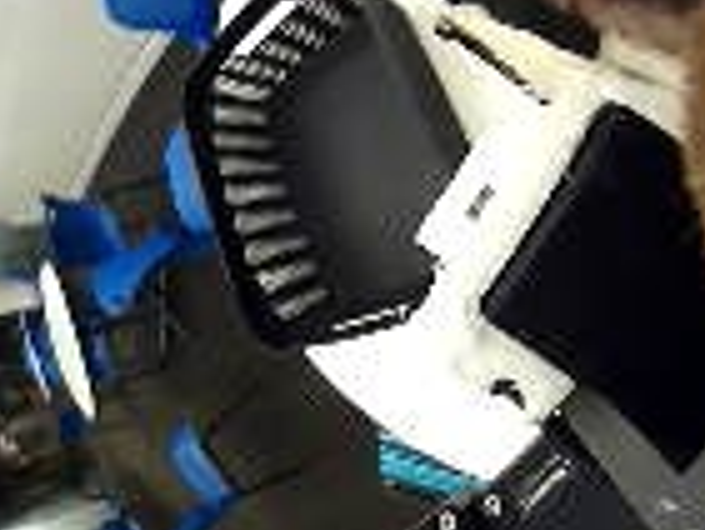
The spot at pixel (297, 492) lies at roughly 2.2 m from the camera.
Between the spot at pixel (322, 517) and the spot at pixel (242, 192), the one that comes first in depth is the spot at pixel (242, 192).
The real-world distance between the spot at pixel (137, 57) and the spot at pixel (297, 492) is approximately 3.2 m.
distance from the spot at pixel (337, 527) to the spot at pixel (322, 517) is roughly 0.1 m
As the crow flies, the spot at pixel (197, 517) to the spot at pixel (242, 192) is 1.8 m.
From where the picture was taken, the spot at pixel (282, 507) is about 2.3 m away.
